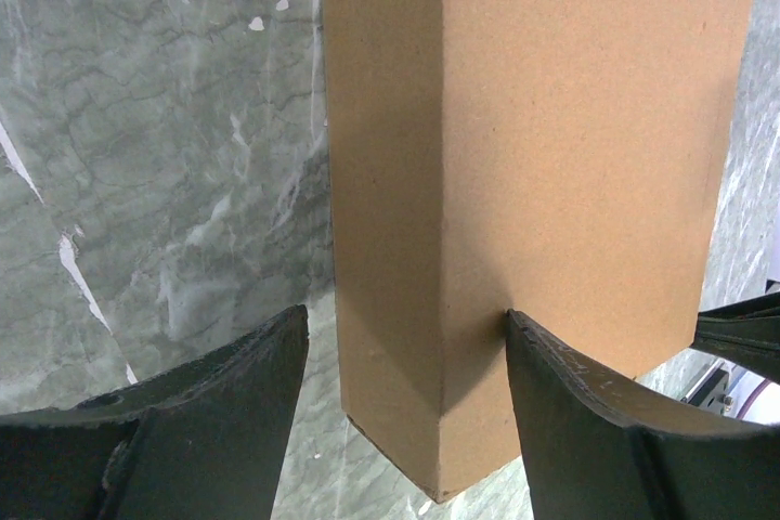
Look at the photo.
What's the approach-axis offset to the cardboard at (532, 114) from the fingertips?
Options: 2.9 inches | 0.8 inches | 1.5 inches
1.5 inches
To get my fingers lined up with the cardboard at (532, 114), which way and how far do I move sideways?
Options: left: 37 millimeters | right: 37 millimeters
right: 37 millimeters
